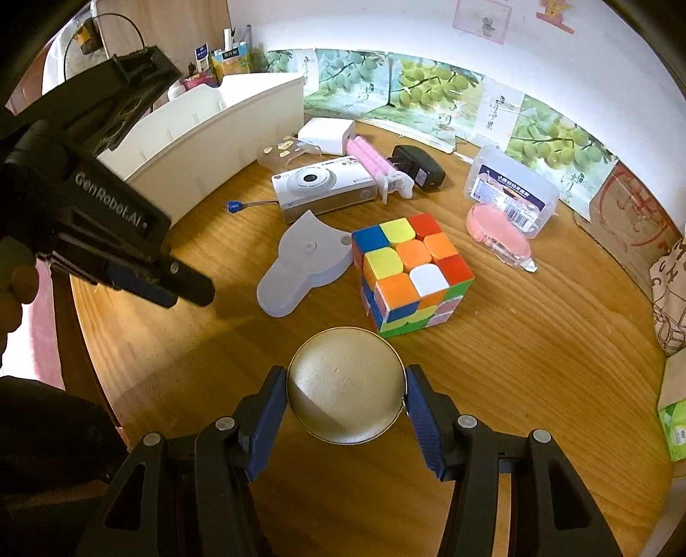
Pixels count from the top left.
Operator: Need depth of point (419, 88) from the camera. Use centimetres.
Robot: 30.1
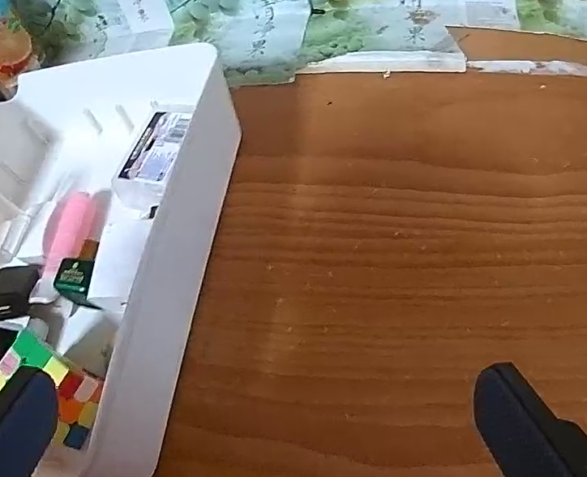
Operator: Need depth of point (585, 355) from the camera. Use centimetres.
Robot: 26.4
